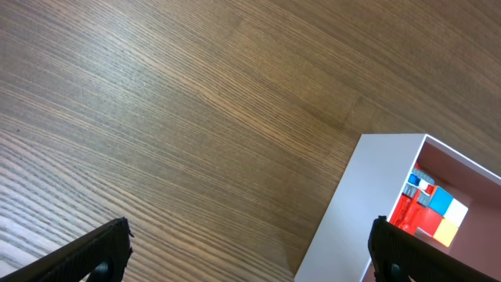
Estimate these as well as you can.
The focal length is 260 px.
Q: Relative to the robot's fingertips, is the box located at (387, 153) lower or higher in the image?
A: higher
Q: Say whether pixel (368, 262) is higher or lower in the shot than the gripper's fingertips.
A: lower
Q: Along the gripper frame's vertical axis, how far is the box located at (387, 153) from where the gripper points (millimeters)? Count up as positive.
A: -49
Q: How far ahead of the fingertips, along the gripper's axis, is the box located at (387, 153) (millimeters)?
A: 149
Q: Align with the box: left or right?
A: right
